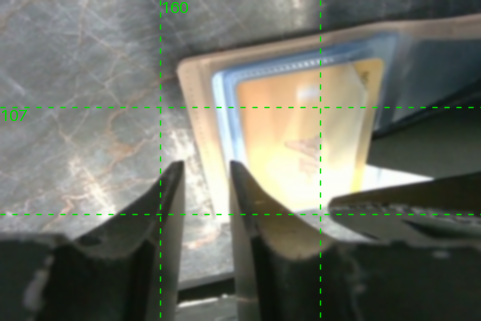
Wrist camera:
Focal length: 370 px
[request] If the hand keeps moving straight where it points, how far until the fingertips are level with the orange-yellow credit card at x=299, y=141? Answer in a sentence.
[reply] I'd say 0.6 inches.
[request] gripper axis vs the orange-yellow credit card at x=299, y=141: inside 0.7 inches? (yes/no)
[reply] no
